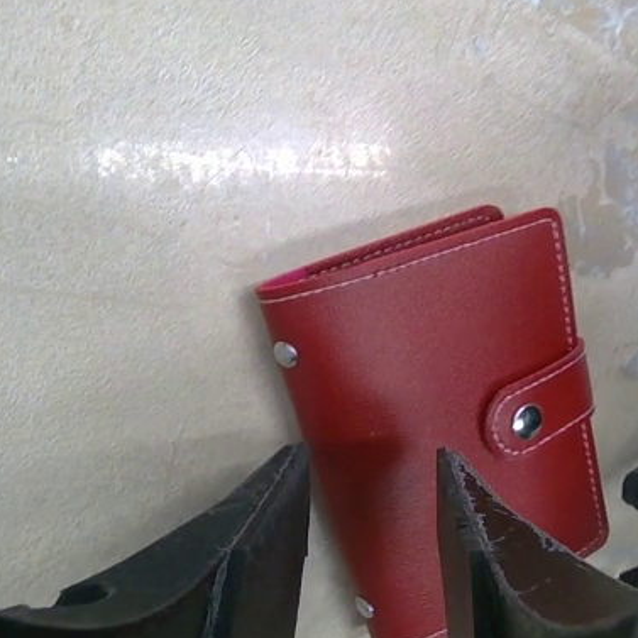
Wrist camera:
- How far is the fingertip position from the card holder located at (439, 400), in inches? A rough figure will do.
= 1
